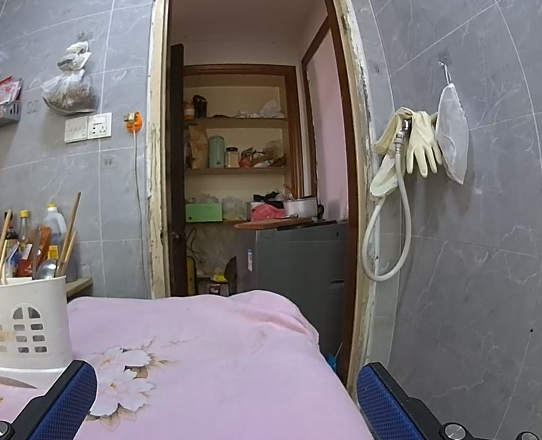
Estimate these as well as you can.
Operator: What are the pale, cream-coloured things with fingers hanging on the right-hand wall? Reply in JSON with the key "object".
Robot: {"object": "gloves"}
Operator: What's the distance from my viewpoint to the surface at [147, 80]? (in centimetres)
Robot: 92.5
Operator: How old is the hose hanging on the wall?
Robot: I can't tell its age from the picture.
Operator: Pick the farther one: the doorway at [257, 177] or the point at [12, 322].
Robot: doorway
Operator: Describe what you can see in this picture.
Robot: Beyond a surface covered with a pink floral cloth, an open doorway in a grey-tiled room leads to cluttered shelves and a dark grey cabinet-like object, with a utensil holder on the left and gloves and a hose hanging on the right.
